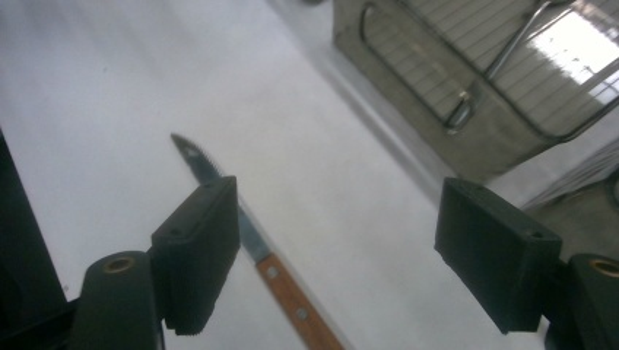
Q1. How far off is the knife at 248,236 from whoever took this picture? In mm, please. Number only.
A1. 193

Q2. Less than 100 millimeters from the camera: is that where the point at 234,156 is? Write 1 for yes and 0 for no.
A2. 0

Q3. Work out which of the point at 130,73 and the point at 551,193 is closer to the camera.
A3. point at 551,193

